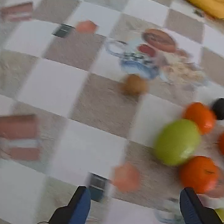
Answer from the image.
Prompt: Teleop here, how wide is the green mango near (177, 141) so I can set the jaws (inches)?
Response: about 1.4 in

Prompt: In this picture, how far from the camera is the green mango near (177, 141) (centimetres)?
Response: about 17.1 cm

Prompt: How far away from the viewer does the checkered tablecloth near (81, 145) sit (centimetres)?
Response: about 18.2 cm

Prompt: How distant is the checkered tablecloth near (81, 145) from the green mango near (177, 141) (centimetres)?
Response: about 9.3 cm

